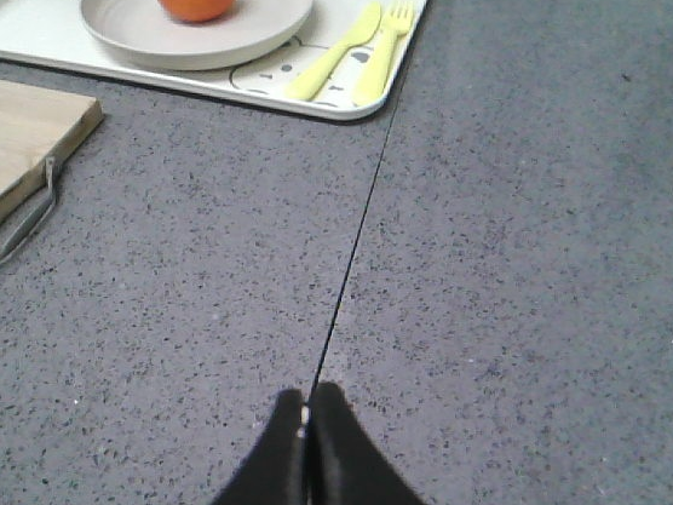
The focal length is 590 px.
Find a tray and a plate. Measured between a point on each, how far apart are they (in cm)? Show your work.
Tray: at (24, 27), depth ~ 52.5 cm
Plate: at (130, 22), depth ~ 53.1 cm
Gap in the image plane ~ 9.0 cm
Depth gap = 53.1 - 52.5 = 0.6 cm
Distance = sqrt(gap in the image plane**2 + depth gap**2) = sqrt(9.0**2 + 0.6**2) = 9.0 cm
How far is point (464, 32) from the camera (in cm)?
52.1
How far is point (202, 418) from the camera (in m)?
0.285
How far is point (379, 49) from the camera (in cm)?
48.0
